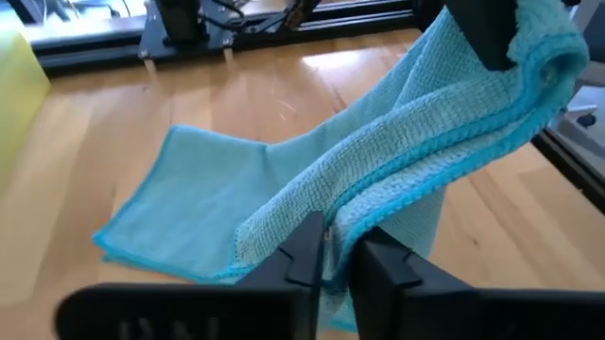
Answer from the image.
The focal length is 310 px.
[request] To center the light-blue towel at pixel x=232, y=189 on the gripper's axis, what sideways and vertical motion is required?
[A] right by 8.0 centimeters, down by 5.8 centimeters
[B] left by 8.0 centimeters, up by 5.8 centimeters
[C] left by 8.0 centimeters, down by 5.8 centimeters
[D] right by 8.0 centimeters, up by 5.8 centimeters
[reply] [C]
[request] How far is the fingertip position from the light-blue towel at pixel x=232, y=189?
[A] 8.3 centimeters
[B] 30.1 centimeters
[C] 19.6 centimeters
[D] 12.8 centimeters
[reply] [C]
